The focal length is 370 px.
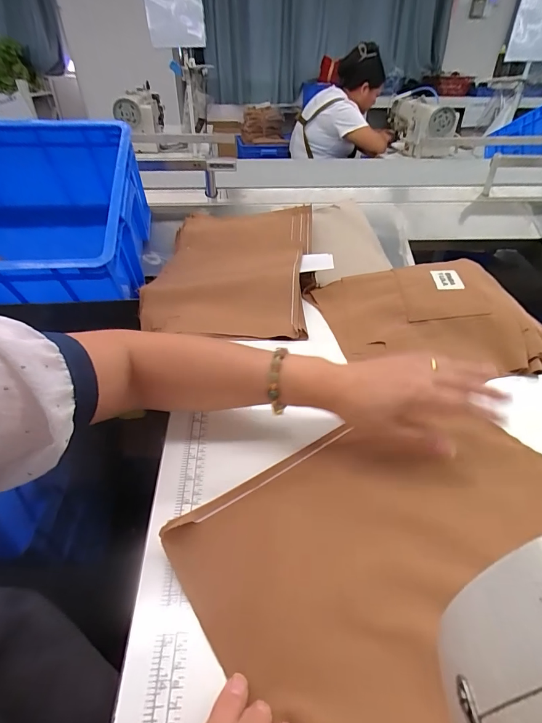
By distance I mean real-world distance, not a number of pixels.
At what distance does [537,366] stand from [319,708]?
0.457 m

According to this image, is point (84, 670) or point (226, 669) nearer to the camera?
point (226, 669)

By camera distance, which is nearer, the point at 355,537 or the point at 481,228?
the point at 355,537

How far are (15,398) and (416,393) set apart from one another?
32.3cm

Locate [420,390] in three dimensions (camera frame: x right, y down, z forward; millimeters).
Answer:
(135, 26, 334)

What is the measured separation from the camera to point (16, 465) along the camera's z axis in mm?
296

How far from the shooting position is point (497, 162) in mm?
925

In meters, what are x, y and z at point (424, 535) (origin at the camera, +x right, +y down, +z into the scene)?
(0.128, 0.146, 0.310)

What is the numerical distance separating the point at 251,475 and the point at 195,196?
0.771m

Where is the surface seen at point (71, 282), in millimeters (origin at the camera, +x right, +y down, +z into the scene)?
(-325, -128, 604)

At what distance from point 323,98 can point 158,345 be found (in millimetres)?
1980

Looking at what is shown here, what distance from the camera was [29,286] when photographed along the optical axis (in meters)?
0.599

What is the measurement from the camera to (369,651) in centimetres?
25.8

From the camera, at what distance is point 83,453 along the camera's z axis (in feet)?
2.888

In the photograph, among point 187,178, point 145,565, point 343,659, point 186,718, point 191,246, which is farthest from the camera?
point 187,178

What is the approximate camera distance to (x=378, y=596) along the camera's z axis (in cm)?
28.5

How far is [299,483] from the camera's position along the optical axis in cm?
36.3

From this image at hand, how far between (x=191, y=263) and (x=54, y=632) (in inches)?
23.43

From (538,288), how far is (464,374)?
4.642ft

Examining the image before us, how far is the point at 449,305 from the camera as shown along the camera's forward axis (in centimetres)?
55.2

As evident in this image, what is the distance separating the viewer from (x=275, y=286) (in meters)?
0.625

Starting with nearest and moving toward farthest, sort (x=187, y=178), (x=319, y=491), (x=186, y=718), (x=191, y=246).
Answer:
1. (x=186, y=718)
2. (x=319, y=491)
3. (x=191, y=246)
4. (x=187, y=178)

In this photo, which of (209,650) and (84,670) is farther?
(84,670)
